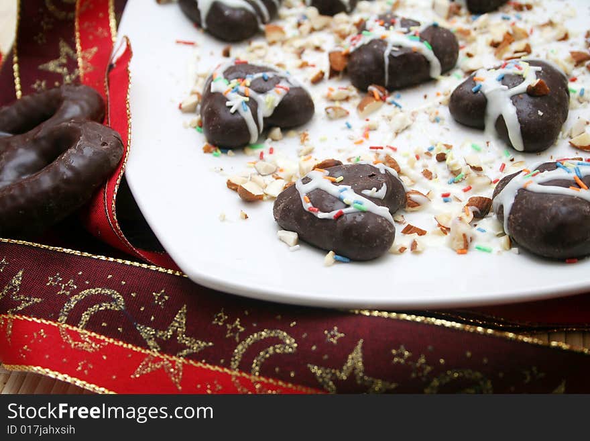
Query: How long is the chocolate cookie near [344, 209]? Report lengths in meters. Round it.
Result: 0.04
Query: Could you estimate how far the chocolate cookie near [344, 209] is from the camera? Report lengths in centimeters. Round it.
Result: 34
